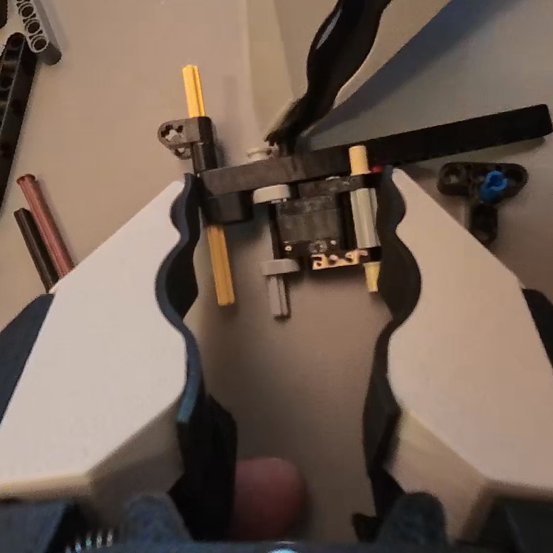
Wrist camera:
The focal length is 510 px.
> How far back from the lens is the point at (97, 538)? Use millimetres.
Estimated at 70 millimetres.
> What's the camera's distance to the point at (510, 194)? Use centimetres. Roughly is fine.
Roughly 14 centimetres from the viewpoint.
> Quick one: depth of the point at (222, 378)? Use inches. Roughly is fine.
It's roughly 6 inches from the lens.
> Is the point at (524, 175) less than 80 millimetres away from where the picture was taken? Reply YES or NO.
NO
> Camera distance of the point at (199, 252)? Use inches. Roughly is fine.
6 inches or so.
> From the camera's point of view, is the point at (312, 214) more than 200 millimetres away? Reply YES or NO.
NO
